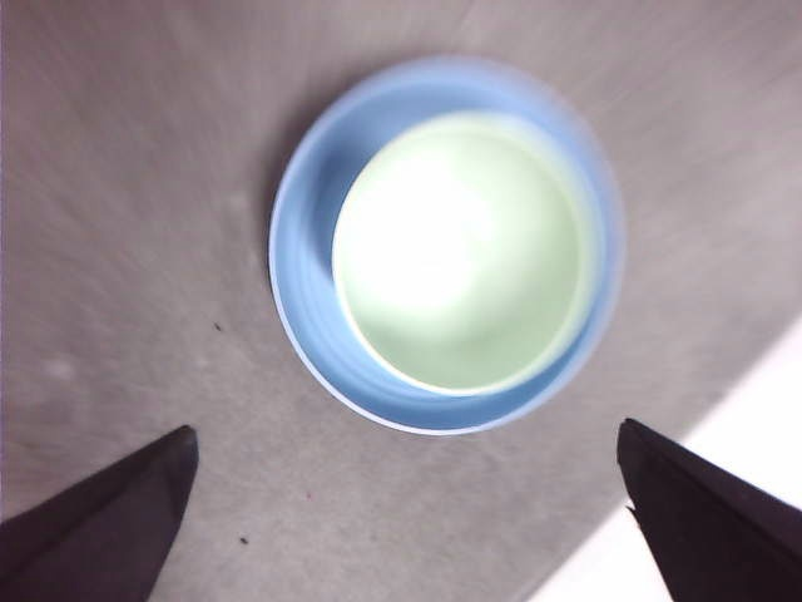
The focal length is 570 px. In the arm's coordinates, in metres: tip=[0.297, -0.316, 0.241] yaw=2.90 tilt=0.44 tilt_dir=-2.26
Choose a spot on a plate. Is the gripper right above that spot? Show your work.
Plate: at (308, 250)
Where the gripper would land: (342, 365)
Gap right in the picture ≈ -0.018 m
Gap up in the picture ≈ 0.067 m
Picture right, in the arm's axes = (cos(yaw), sin(yaw)) = (cos(2.90), sin(2.90)) = (-0.971, 0.239)
Picture up, in the arm's axes = (-sin(yaw), cos(yaw)) = (-0.239, -0.971)
Move = gap right * picture right + gap up * picture up = -0.018 * (-0.971, 0.239) + 0.067 * (-0.239, -0.971) = (0.001, -0.069) m
Goal = tip + move = (0.297, -0.316) + (0.001, -0.069) = (0.298, -0.385) m
Length of the move = sqrt(0.001^2 + (-0.069)^2) = 0.069 m
Lined up (within 0.02 m)? 0.069 >= 0.02, so no
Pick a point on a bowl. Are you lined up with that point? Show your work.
Bowl: at (460, 250)
Where the gripper would land: (342, 365)
Gap right in the picture ≈ 0.073 m
Gap up in the picture ≈ 0.068 m
Picture right, in the arm's axes = (cos(yaw), sin(yaw)) = (cos(2.90), sin(2.90)) = (-0.971, 0.239)
Picture up, in the arm's axes = (-sin(yaw), cos(yaw)) = (-0.239, -0.971)
Move = gap right * picture right + gap up * picture up = 0.073 * (-0.971, 0.239) + 0.068 * (-0.239, -0.971) = (-0.087, -0.049) m
Goal = tip + move = (0.297, -0.316) + (-0.087, -0.049) = (0.210, -0.365) m
Length of the move = sqrt((-0.087)^2 + (-0.049)^2) = 0.100 m
Lined up (within 0.02 m)? 0.100 >= 0.02, so no
